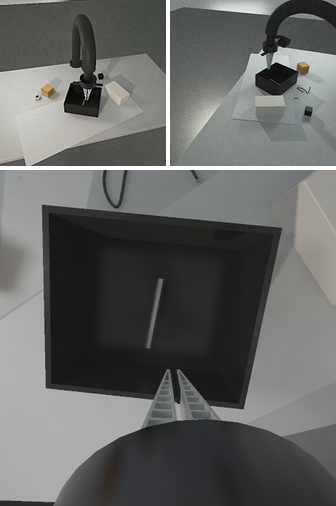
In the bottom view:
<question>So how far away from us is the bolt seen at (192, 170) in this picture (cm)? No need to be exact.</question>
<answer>21</answer>
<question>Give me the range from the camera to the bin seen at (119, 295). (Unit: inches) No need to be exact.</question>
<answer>9</answer>
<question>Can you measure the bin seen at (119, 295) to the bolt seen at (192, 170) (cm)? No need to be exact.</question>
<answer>15</answer>
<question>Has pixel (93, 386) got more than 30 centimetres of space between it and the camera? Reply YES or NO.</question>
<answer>NO</answer>
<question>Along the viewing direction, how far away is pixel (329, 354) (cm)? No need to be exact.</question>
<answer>26</answer>
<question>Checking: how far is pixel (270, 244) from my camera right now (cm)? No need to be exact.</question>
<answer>16</answer>
